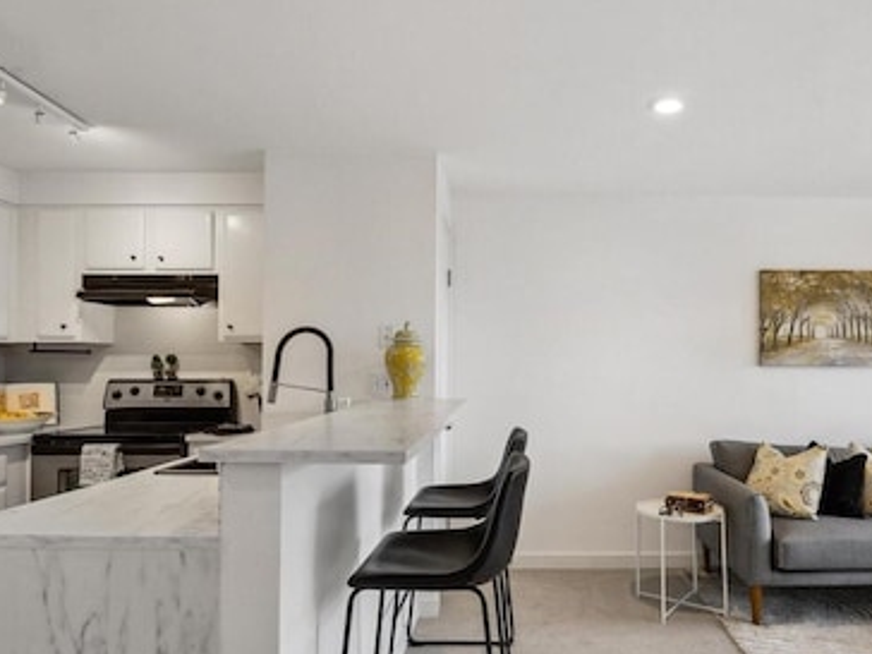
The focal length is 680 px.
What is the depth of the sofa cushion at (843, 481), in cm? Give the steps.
Endpoints: (852, 453), (852, 518)
Real size ≈ 36.3 cm
Apparent size = 518 − 453 = 65 px
Distance from the camera = focal length × real size ÷ apparent size = 680 × 36.3 ÷ 65 = 379.8 cm
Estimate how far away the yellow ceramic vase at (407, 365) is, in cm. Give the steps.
Endpoints: (398, 329), (411, 398)
Real size ≈ 35.4 cm
Apparent size = √((411 − 398)² + (398 − 329)²) = 70 px
Distance from the camera = focal length × real size ÷ apparent size = 680 × 35.4 ÷ 70 = 343.9 cm
